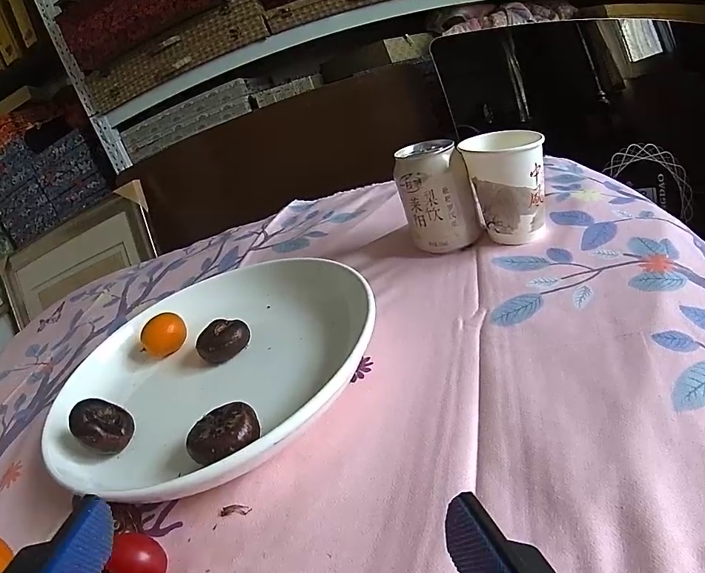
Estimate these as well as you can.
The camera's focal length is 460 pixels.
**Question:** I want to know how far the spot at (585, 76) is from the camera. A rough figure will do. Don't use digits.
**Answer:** Thirty-seven inches

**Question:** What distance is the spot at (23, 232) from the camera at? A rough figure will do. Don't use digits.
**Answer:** Fifty-three inches

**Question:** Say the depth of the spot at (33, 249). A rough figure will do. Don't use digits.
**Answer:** Forty-nine inches

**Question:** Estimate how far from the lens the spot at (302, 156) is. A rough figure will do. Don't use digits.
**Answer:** Forty-six inches

